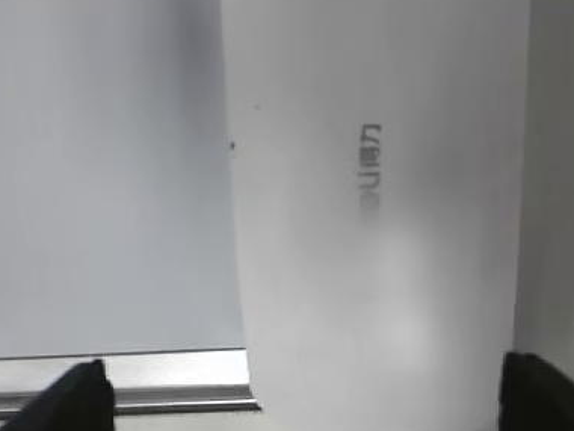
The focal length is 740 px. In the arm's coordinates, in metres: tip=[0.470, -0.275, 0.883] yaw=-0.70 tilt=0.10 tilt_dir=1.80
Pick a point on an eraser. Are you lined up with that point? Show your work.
Eraser: pixel (375, 189)
Going straight down, the gripper lands at: (315, 292)
Gap right in the image ≈ 0.013 m
Gap up in the image ≈ 0.024 m
Image right, in the arm's axes = (cos(yaw), sin(yaw)) = (cos(-0.70), sin(-0.70)) = (0.765, -0.644)
Image up, in the arm's axes = (-sin(yaw), cos(yaw)) = (0.644, 0.765)
Move = gap right · image right + gap up · image up = 0.013 · (0.765, -0.644) + 0.024 · (0.644, 0.765) = (0.025, 0.010) m
Goal = tip + move = (0.470, -0.275) + (0.025, 0.010) = (0.495, -0.265) m
Distance to move = √(0.025² + 0.010²) = 0.027 m
Lined up (within 0.02 m)? 0.027 ≥ 0.02, so no
